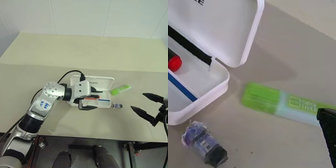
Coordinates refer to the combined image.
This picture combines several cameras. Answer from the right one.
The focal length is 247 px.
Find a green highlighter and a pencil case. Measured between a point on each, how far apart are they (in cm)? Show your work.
Green highlighter: pixel (291, 103), depth ~ 22.3 cm
Pencil case: pixel (176, 28), depth ~ 25.9 cm
Difference across the image ~ 13.5 cm
Depth difference = 25.9 - 22.3 = 3.6 cm
Total distance = sqrt(difference across the image**2 + depth difference**2) = sqrt(13.5**2 + 3.6**2) = 14.0 cm
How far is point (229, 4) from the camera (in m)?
0.188
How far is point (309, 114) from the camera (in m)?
0.220
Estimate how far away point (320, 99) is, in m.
0.248
